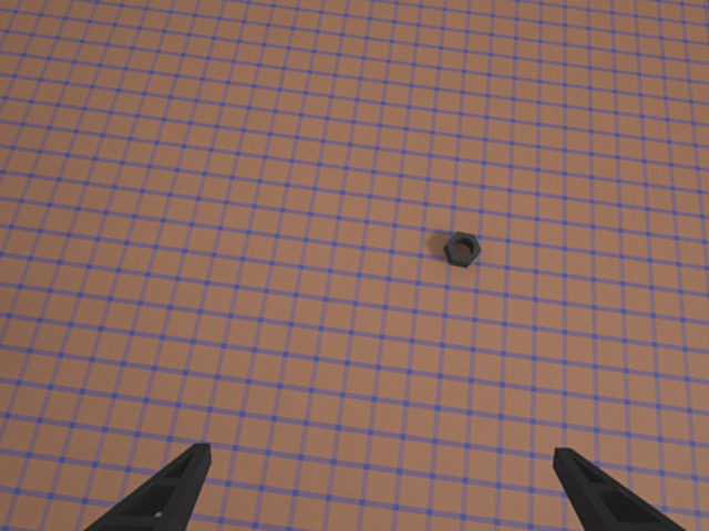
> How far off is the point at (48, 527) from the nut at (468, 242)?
The direct distance between the nut at (468, 242) and the point at (48, 527) works out to 28.1 centimeters.
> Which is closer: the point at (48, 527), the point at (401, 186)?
Depth-wise, of the point at (48, 527) and the point at (401, 186), the nearer is the point at (48, 527).
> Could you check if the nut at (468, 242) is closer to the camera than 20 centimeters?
Nope.
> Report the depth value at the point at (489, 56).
Along the camera's viewing axis, the point at (489, 56) is 38.4 centimeters out.
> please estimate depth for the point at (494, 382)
The picture puts the point at (494, 382) at a depth of 30.7 centimeters.
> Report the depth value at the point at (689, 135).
In this image, the depth of the point at (689, 135) is roughly 36.8 centimeters.
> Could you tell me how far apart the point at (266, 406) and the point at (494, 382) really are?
The segment joining the point at (266, 406) and the point at (494, 382) has a length of 13.2 centimeters.
